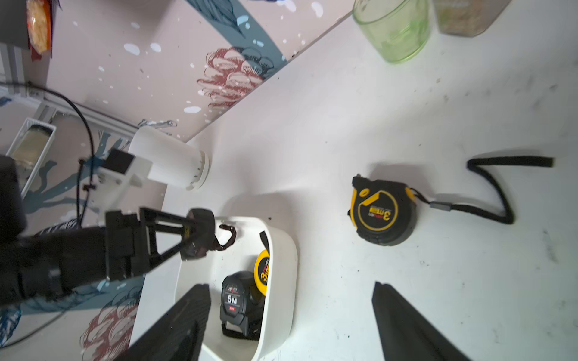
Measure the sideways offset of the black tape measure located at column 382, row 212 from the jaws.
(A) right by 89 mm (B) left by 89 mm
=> A
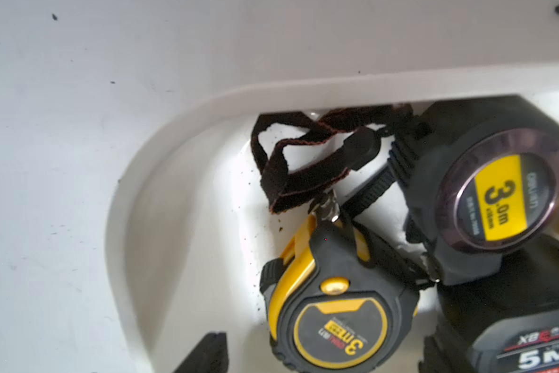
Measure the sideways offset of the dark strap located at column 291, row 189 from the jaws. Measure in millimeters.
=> Left by 13 mm.
